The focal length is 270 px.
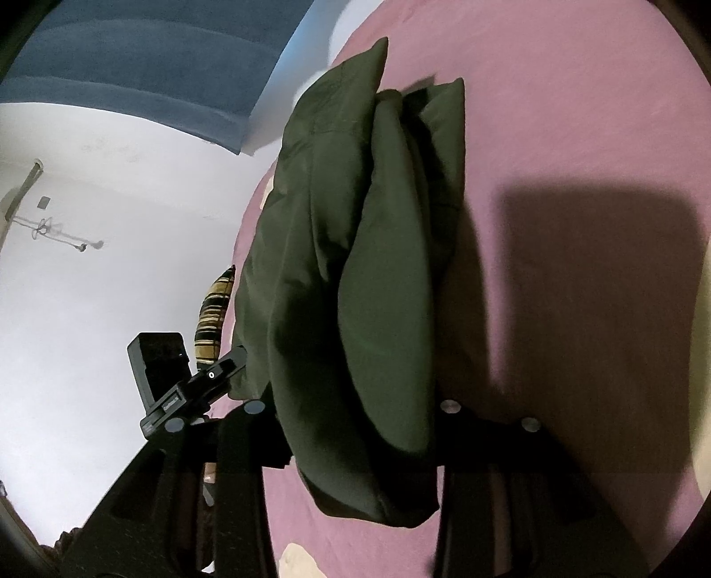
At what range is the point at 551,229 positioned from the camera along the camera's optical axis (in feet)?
0.314

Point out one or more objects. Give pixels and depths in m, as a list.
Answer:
- striped pillow (213, 320): 0.863 m

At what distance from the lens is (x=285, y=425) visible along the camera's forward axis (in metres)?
0.077

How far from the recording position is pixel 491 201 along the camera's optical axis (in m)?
0.127

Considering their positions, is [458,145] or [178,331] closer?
[458,145]

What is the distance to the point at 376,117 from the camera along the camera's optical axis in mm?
125

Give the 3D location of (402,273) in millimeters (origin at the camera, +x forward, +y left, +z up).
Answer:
(97, -17, 7)

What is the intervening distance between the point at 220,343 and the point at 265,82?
811mm

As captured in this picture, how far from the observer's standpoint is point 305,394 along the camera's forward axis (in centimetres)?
8.3

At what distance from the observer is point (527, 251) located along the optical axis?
0.347 feet

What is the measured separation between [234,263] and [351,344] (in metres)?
1.005

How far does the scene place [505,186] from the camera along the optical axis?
0.120 m

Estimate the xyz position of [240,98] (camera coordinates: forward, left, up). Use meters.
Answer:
(0.556, 0.312, 0.525)

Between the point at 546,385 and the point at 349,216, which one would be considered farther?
the point at 349,216

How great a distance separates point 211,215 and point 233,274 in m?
0.599

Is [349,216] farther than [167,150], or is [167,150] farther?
[167,150]

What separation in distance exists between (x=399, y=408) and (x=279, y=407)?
0.038 metres

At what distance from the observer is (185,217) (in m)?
1.194
